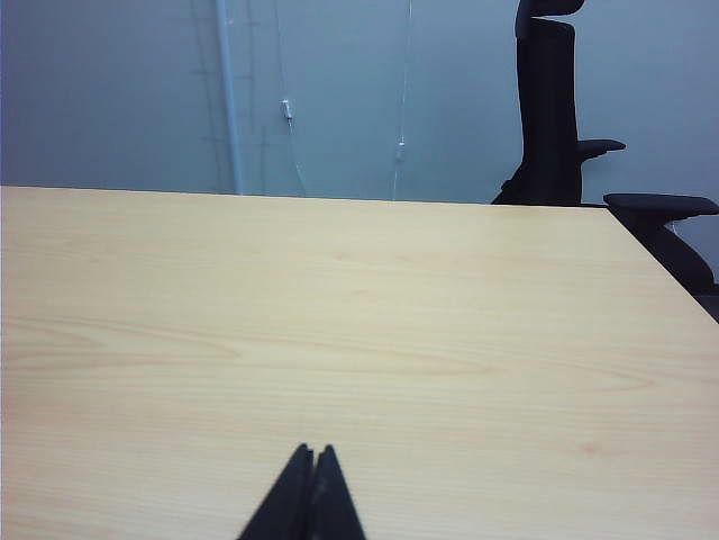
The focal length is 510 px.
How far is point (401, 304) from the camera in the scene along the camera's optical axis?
1.541 ft

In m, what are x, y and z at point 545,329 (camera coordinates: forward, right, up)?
(0.438, 0.153, -0.052)

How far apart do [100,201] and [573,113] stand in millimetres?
970

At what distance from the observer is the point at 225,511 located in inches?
10.73

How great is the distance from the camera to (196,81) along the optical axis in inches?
68.90

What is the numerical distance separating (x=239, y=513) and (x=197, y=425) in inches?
2.99

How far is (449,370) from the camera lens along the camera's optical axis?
1.259 ft

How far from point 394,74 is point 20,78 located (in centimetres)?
128.7

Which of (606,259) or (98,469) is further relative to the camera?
(606,259)

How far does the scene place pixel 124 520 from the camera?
10.50 inches

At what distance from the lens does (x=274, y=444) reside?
31.5cm

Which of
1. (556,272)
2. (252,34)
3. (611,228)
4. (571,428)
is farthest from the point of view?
(252,34)

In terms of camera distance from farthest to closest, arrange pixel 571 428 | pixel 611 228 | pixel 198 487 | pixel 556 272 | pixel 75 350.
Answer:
pixel 611 228
pixel 556 272
pixel 75 350
pixel 571 428
pixel 198 487

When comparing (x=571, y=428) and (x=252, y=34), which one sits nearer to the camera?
(x=571, y=428)

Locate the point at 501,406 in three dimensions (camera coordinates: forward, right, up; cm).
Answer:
(35.0, 9.3, -9.4)

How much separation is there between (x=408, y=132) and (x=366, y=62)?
26.4 centimetres

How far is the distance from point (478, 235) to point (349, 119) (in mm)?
1257

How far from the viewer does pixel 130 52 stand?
5.631ft

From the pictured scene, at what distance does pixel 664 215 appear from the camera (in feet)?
3.857

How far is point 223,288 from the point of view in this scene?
49.0 cm

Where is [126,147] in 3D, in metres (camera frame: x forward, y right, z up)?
(1.860, -0.868, 0.436)

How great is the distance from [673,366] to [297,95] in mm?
1580

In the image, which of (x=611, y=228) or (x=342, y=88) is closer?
(x=611, y=228)
